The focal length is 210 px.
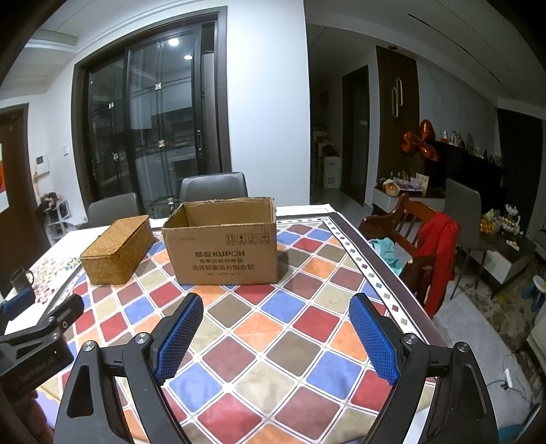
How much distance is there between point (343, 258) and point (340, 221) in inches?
9.61

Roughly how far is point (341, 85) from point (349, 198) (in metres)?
2.03

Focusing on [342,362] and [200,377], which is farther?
[342,362]

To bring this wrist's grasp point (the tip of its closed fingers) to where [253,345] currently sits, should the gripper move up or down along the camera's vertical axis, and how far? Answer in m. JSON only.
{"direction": "down", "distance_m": 0.148}

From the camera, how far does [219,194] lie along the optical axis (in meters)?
1.09

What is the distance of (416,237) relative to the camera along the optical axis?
737 millimetres

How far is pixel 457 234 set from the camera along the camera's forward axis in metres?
0.53

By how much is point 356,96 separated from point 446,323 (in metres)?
3.17

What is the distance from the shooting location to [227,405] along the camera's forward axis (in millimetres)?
219

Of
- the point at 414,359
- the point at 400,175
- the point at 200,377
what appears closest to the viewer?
the point at 414,359

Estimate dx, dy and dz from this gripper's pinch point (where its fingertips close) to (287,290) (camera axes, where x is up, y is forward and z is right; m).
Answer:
(-0.082, 0.313, 0.023)

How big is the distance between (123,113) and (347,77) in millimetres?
3183

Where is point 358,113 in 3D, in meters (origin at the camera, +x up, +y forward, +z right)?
(1.856, 2.659, 1.266)

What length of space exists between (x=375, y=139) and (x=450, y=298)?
2.05 m

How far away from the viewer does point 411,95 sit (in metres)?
1.86

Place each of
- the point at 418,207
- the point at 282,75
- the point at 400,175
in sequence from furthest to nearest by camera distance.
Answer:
the point at 400,175
the point at 282,75
the point at 418,207

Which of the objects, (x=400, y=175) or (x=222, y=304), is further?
(x=400, y=175)

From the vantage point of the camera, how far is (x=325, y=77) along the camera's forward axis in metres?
3.09

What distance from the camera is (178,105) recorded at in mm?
1308

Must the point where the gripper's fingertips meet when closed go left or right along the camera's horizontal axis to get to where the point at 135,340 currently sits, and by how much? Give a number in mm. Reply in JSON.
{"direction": "left", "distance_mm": 59}

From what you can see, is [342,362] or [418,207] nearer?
[342,362]

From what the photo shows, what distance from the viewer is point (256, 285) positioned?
1.498 feet

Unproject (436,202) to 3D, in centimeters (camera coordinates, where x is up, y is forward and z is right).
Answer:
(43.2, 217.2, 212.5)

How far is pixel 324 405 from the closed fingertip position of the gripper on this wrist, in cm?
22.8

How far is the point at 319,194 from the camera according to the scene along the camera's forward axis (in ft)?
11.24

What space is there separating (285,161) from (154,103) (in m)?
1.22

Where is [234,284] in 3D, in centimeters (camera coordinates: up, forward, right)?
(-11.0, 45.6, -9.2)
